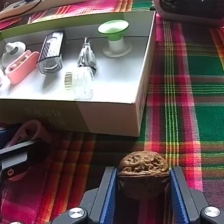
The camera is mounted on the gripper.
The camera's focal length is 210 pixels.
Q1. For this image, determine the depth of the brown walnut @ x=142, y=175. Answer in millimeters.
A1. 105 millimeters

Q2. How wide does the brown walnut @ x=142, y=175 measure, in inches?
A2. 1.1 inches

